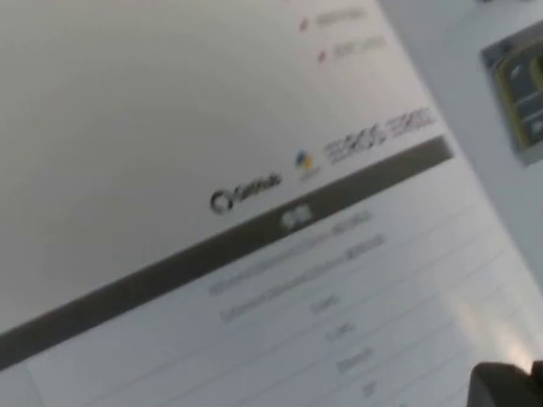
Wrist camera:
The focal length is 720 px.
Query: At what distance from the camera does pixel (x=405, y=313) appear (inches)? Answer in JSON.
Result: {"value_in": 9.0}
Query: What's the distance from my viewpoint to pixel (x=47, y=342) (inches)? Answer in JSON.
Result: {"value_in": 7.7}
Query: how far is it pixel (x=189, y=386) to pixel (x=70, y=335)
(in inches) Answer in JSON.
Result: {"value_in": 1.4}
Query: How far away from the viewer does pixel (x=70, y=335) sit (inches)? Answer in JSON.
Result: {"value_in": 7.7}
